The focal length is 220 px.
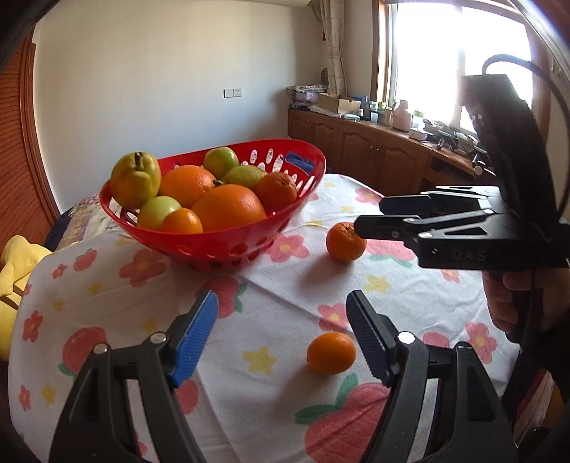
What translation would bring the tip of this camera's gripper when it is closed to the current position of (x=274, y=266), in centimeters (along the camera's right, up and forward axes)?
(-0.9, 0.2, 10.6)

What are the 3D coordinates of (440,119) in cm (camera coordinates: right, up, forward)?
(121.3, 89.5, 116.8)

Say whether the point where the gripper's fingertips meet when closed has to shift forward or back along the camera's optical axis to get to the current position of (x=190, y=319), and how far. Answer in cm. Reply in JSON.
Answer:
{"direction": "back", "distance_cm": 4.6}

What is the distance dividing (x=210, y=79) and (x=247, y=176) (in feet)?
6.128

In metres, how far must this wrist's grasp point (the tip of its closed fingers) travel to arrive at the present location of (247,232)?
0.051

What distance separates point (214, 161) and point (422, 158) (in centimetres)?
121.8

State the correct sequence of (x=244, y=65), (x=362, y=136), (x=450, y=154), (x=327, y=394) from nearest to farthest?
(x=327, y=394) → (x=450, y=154) → (x=362, y=136) → (x=244, y=65)

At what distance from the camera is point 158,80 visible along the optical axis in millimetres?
1236

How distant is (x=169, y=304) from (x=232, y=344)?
0.078m

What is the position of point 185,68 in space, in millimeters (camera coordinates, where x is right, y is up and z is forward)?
(-815, 1405, 1293)

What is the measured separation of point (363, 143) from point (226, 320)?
153.4 centimetres

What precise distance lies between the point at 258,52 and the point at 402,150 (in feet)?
5.100

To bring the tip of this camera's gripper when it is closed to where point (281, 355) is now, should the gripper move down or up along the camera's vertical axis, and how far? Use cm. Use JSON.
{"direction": "down", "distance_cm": 6.1}

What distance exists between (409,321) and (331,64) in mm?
2170

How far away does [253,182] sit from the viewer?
0.808ft

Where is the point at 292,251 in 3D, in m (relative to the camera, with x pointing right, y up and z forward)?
(0.011, -0.018, 0.256)

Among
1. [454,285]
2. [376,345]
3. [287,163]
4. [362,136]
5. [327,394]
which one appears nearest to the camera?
[376,345]

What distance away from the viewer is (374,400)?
11.9cm

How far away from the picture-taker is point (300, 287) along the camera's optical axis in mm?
213

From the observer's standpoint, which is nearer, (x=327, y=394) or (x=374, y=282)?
(x=327, y=394)

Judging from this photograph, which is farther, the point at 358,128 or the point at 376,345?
the point at 358,128

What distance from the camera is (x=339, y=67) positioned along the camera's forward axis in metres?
1.527

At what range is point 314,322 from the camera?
181 millimetres

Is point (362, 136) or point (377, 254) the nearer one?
point (377, 254)

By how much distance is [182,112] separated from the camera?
5.012ft

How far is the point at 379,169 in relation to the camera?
1.342 m

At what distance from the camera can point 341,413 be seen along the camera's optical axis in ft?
0.374
